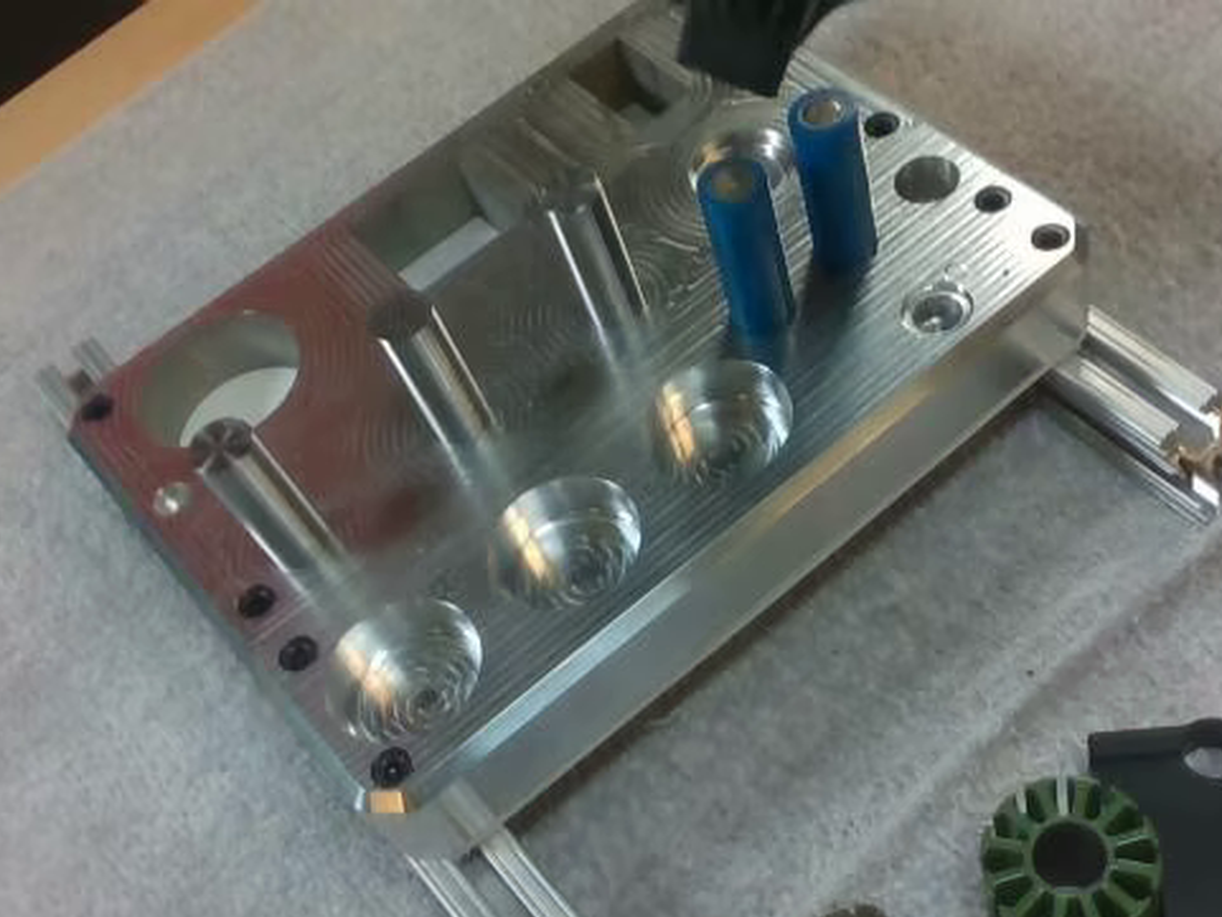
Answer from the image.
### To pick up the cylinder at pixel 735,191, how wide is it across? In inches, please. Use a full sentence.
Side to side, the width of the cylinder at pixel 735,191 is about 0.6 in.

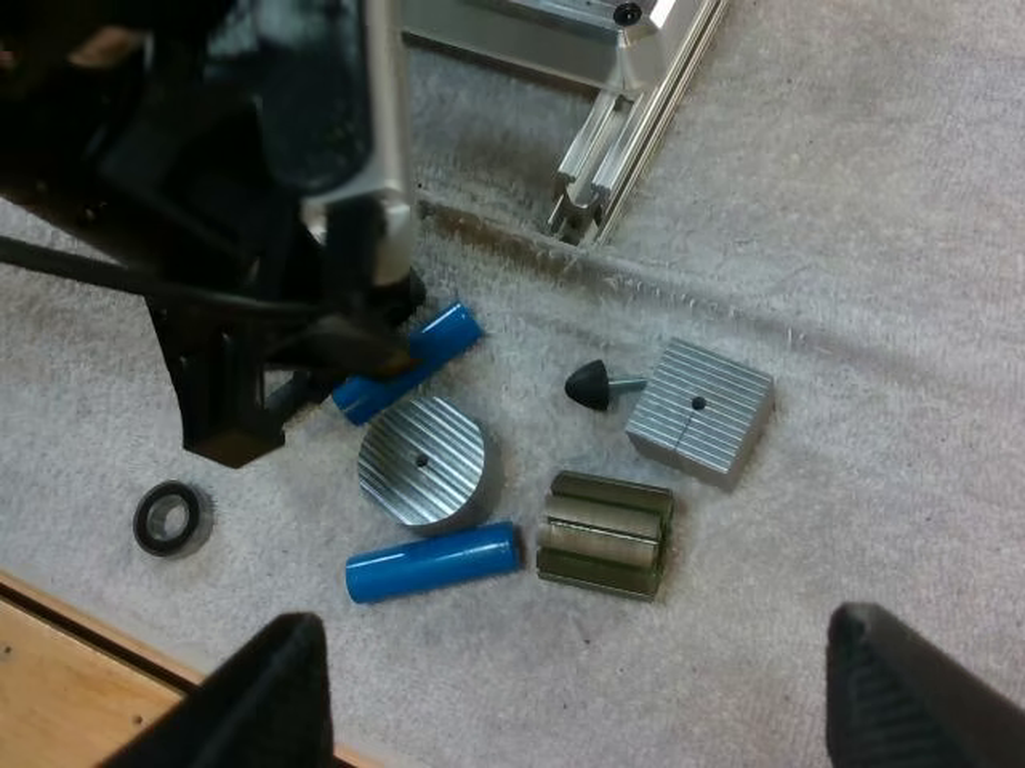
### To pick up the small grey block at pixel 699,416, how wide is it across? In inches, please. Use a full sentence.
Side to side, the width of the small grey block at pixel 699,416 is about 1.6 in.

